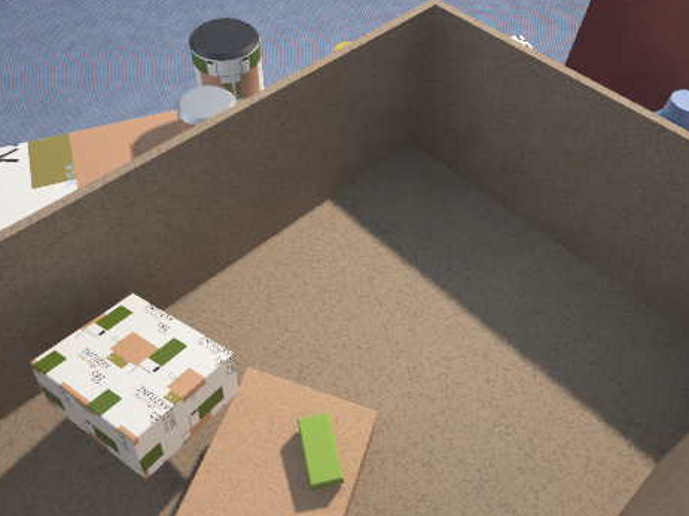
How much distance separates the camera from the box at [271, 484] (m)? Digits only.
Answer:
0.372
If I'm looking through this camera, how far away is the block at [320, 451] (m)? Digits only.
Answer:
0.368
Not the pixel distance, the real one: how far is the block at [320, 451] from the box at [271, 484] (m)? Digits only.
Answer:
0.041
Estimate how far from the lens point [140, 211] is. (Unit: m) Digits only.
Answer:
0.427
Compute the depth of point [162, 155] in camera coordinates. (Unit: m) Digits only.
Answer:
0.410
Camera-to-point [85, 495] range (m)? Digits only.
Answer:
0.420
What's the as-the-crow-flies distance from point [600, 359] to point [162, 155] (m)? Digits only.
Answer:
0.406
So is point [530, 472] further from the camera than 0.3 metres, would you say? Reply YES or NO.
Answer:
YES.
